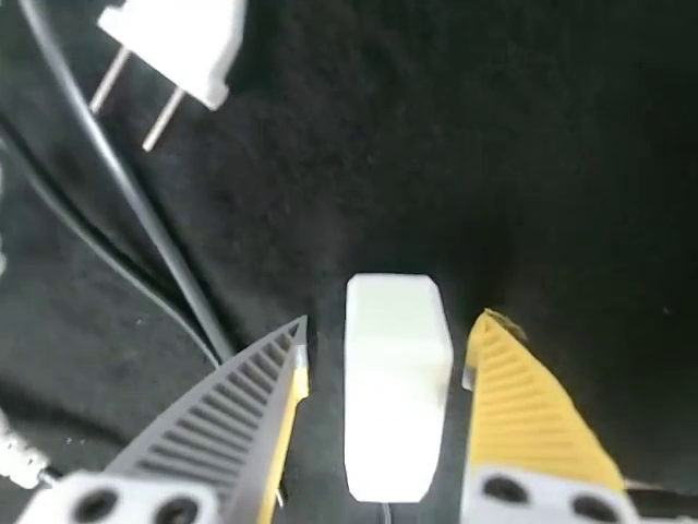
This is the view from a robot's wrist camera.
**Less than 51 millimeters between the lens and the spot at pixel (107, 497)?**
No.

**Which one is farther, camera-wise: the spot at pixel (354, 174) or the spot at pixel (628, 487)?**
The spot at pixel (628, 487).

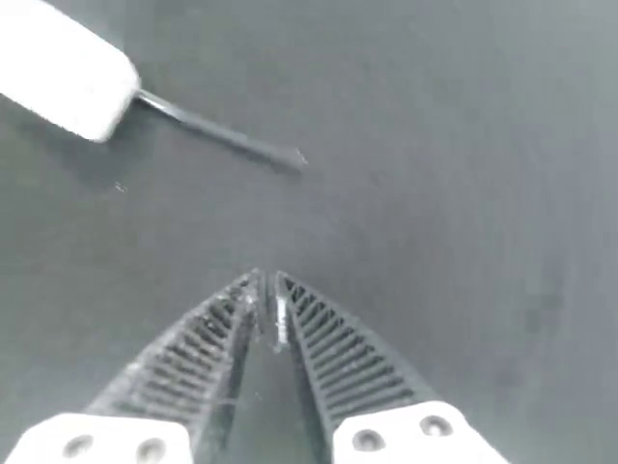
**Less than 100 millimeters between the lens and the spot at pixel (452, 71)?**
No.

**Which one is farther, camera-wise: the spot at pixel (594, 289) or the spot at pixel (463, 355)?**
The spot at pixel (594, 289).

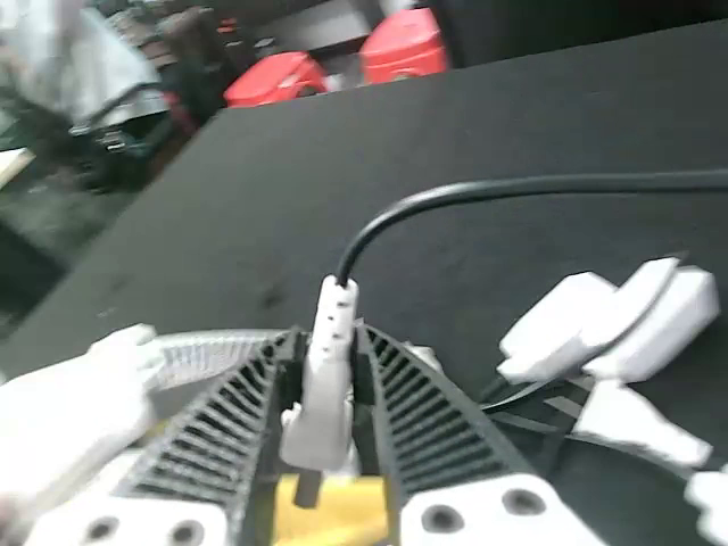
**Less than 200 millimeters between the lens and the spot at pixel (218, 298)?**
No.

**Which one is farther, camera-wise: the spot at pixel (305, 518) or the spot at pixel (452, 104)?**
The spot at pixel (452, 104).

